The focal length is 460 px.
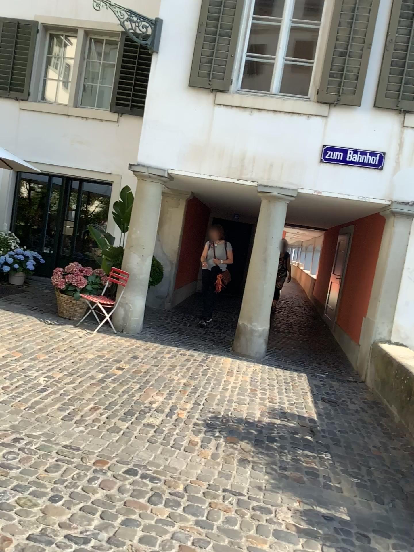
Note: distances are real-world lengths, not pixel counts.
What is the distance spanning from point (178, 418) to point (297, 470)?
1.02 m

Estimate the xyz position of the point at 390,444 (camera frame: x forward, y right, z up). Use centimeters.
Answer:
(401, 159, -148)

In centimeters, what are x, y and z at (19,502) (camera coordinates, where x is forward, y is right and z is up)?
(228, -94, -113)

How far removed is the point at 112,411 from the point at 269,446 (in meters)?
1.24

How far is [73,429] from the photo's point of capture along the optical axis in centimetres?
316

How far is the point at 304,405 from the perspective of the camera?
4562 millimetres

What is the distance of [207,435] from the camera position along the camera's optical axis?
138 inches

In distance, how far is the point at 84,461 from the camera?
276cm

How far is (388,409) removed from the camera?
4.83 meters

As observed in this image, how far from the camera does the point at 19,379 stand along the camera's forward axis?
12.8 ft

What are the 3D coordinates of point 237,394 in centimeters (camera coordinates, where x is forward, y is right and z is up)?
(454, 29, -119)

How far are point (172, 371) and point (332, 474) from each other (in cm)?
213

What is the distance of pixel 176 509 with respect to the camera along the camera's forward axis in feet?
8.09

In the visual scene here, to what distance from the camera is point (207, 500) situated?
8.56 feet

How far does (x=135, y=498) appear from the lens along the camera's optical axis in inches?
98.3
